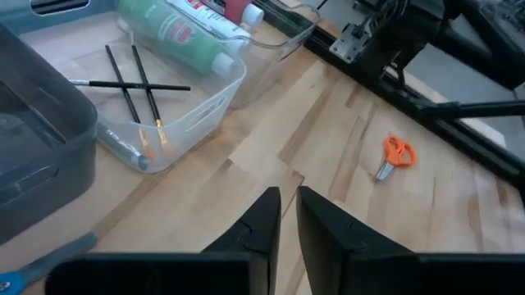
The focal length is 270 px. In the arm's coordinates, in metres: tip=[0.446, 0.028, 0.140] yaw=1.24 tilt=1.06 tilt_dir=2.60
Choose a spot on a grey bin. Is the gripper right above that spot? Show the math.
Grey bin: at (34, 147)
Going straight down, the gripper lands at: (211, 279)
Offset right in the picture ≈ -0.173 m
Offset up in the picture ≈ 0.095 m
Picture right, in the arm's axes = (cos(yaw), sin(yaw)) = (cos(1.24), sin(1.24)) = (0.325, 0.946)
Picture up, in the arm's axes = (-sin(yaw), cos(yaw)) = (-0.946, 0.325)
Move = offset right · picture right + offset up · picture up = -0.173 · (0.325, 0.946) + 0.095 · (-0.946, 0.325) = (-0.146, -0.133) m
Goal = tip + move = (0.446, 0.028) + (-0.146, -0.133) = (0.300, -0.105) m
Length of the move = √((-0.146)² + (-0.133)²) = 0.197 m
Lined up (within 0.02 m)? 0.197 ≥ 0.02, so no
